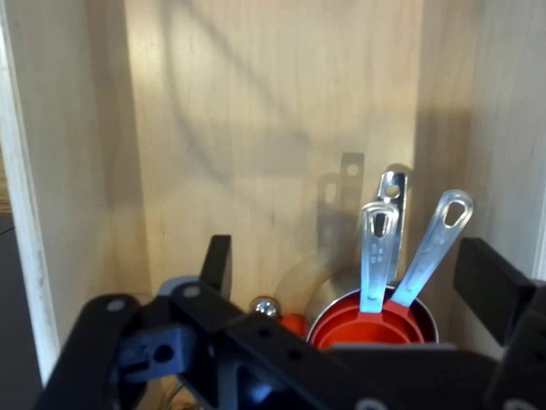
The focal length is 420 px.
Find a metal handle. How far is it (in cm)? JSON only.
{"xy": [442, 234], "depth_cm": 24.2}
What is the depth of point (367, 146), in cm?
27.7
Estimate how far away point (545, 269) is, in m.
0.202
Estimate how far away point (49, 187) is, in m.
0.216
